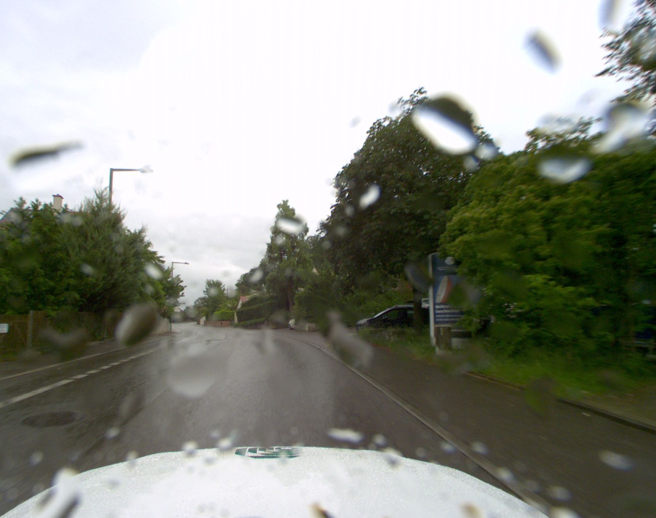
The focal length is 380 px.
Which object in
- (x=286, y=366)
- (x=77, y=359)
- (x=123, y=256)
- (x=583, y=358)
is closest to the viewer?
(x=583, y=358)

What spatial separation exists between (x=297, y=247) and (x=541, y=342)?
4076 centimetres

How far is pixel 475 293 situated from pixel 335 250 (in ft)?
30.1

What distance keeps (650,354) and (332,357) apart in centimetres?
786

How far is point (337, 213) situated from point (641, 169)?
339 inches

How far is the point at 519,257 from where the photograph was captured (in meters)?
8.80

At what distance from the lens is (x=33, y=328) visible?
1041 centimetres

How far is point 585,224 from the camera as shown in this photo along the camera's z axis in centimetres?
890

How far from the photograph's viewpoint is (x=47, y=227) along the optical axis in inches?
480

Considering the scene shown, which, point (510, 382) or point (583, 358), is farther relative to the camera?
point (583, 358)

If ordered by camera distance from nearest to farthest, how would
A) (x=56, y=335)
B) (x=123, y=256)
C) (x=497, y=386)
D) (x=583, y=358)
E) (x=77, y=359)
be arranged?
(x=497, y=386)
(x=583, y=358)
(x=77, y=359)
(x=56, y=335)
(x=123, y=256)

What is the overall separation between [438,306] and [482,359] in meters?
4.07

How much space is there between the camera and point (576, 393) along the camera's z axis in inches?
236

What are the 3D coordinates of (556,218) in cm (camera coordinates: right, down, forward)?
(405, -67, 804)

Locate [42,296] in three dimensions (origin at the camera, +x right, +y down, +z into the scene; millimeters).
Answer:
(-9535, 1157, 11353)

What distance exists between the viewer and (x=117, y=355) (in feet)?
36.3

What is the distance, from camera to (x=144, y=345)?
14.7m

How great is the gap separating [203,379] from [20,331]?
22.6 feet

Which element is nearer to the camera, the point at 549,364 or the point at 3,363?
the point at 549,364

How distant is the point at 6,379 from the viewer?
666 centimetres

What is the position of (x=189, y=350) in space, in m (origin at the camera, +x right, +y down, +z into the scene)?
(-4.98, 3.20, 12.88)

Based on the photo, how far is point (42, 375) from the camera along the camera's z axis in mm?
7397

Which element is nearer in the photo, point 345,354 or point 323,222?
point 345,354
